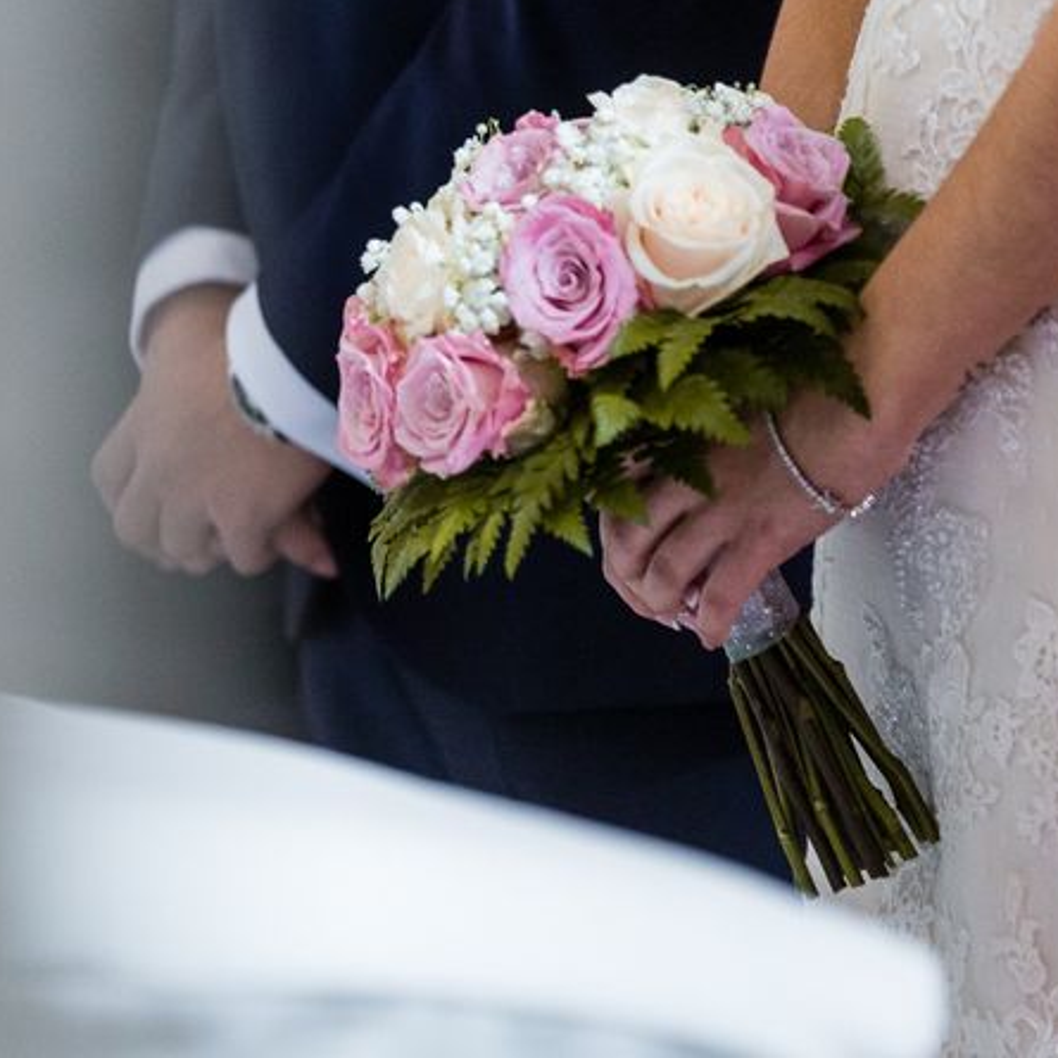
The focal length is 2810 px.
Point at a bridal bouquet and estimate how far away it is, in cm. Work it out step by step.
Location: (631, 383)
Opposite edges: (524, 120), (838, 883)
Apparent size = √((838 − 524)² + (883 − 120)²) = 825 px
Physical size ≈ 30.6 cm
Depth = focal length × physical size ÷ apparent size = 2810 × 30.6 ÷ 825 = 104.2 cm
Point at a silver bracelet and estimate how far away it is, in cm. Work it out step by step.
Location: (809, 486)
Opposite edges: (766, 431), (859, 517)
Apparent size = √((859 − 766)² + (517 − 431)²) = 127 px
Physical size ≈ 4.7 cm
Depth = focal length × physical size ÷ apparent size = 2810 × 4.7 ÷ 127 = 104.0 cm
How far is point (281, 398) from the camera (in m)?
1.442
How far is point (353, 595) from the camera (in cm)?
156.9
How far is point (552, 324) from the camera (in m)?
1.022
